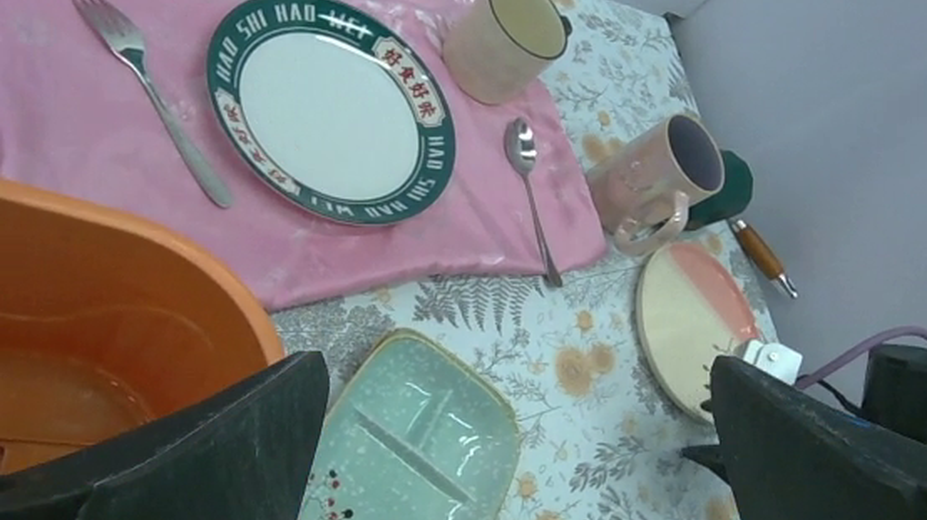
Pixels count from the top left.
Q1. Wiping the photo from its left edge toward its right edge, which gets reached sooner, the pink mug near (671, 168) or the spoon near (522, 154)?
A1. the spoon

Q2. Which side, left or right, should the arm veer to deliberately nudge the pink mug near (671, 168)?
A2. right

